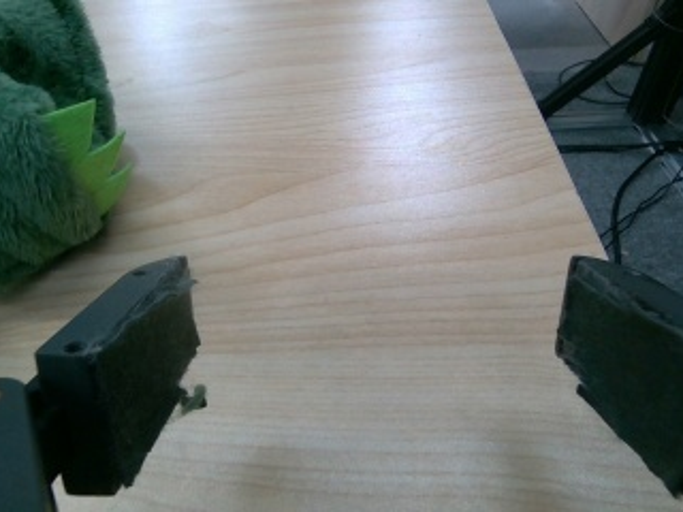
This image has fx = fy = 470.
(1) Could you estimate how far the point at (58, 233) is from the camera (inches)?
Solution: Around 5.7 in.
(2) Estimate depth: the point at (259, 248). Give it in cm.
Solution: Around 16.6 cm.
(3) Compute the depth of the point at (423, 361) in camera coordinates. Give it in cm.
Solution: Around 13.1 cm.
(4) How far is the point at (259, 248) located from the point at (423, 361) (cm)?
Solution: Around 7.1 cm.
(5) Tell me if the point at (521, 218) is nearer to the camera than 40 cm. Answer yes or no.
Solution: Yes.
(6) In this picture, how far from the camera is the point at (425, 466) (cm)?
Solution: Around 11.3 cm.
